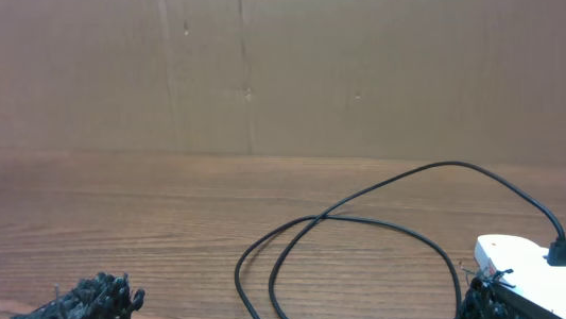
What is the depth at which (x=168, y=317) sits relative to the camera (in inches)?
12.72

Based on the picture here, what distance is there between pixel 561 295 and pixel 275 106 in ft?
1.57

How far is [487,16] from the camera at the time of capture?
508 mm

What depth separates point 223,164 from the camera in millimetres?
628

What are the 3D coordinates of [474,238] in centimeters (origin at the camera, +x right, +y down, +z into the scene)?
(23.2, 9.6, 40.3)

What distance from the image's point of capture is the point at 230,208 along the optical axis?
49.0cm

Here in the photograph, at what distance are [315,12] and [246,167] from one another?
0.28m

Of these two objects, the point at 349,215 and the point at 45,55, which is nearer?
the point at 349,215

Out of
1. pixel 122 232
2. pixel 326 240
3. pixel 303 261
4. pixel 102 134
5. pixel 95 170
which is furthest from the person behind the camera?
pixel 102 134

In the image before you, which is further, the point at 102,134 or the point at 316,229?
the point at 102,134

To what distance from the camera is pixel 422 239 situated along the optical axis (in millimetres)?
406

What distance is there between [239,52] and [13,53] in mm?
435

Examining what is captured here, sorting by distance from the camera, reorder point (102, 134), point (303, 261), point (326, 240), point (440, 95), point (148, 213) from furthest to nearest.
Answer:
point (102, 134), point (440, 95), point (148, 213), point (326, 240), point (303, 261)

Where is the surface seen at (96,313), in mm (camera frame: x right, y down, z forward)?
(-43, 35, 80)

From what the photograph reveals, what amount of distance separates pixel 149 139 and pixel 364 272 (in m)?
0.51

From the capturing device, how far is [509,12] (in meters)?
0.50

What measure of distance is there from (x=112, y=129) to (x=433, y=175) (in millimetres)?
607

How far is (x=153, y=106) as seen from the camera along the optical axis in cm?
66.2

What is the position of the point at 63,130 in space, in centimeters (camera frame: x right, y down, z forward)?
(-44.3, -5.9, 71.4)

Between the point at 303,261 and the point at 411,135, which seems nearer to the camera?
the point at 303,261

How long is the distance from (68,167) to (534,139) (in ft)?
2.72

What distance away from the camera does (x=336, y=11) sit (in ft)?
1.79

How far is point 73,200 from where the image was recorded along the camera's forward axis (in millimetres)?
533
